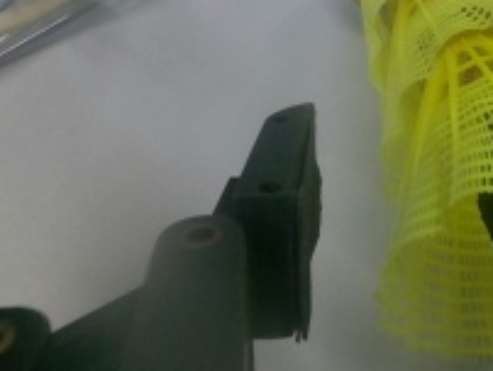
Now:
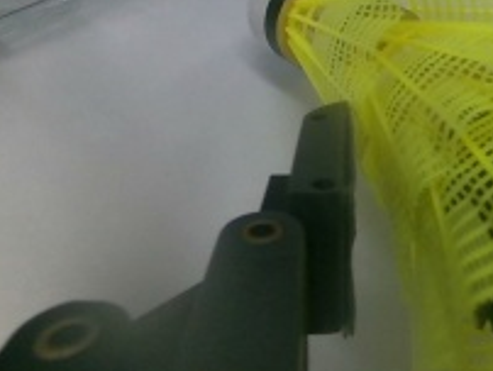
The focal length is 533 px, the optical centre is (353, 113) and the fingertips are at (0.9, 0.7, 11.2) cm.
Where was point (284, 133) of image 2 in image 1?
[353, 76]
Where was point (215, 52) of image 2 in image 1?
[303, 4]
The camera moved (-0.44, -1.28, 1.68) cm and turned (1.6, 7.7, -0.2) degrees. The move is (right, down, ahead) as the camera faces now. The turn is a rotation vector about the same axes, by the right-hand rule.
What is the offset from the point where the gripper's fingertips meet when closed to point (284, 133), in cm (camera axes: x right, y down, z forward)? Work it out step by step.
Same point in image 1: (353, 76)
Lens distortion: small
With the camera's turn undone = (353, 76) rotated by (-1.6, -7.7, 0.2) degrees = (281, 91)
Shift in y = 91 - 133 = -42 px
Pixels from centre = 91 - 113 = -22 px
Depth = (focal length * move down - pixels from centre * move ahead) / shift = (533 * (-1.28) - (-22) * 1.68) / (-42) = (-682.24 - (-36.96)) / (-42) = -645.28 / (-42) = 15.4 cm
Right of the camera = (x - centre x) * depth / focal length = (284 - 353) * 15.4 / 533 = -2.0 cm
Down from the camera = (y - centre y) * depth / focal length = (133 - 113) * 15.4 / 533 = 0.6 cm
From the fingertips = (right, down, depth) - fingertips = (-2.0, 0.6, 15.4) - (0.9, 0.7, 11.2) = (-2.9, -0.1, 4.2) cm
If I closed now, would that point be between the fingertips? no
